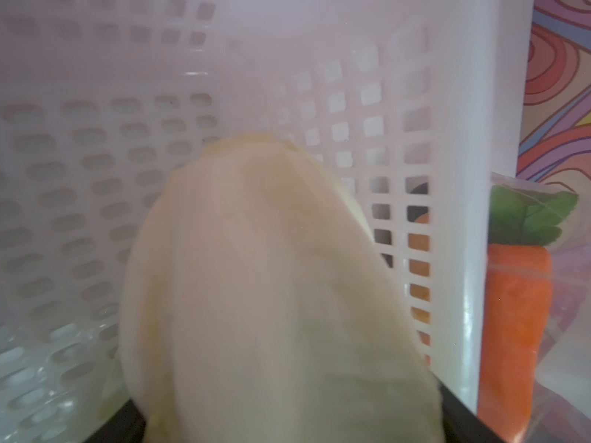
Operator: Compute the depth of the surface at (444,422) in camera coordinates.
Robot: 2.5 inches.
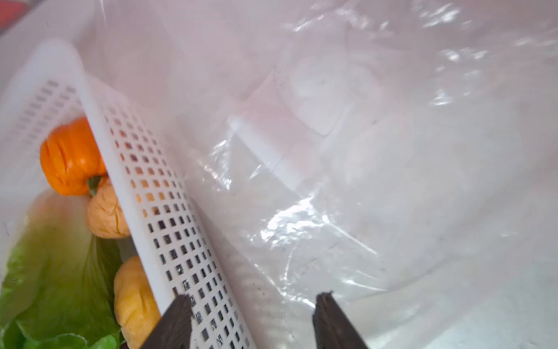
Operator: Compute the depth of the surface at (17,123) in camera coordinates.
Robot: 9.0 inches.
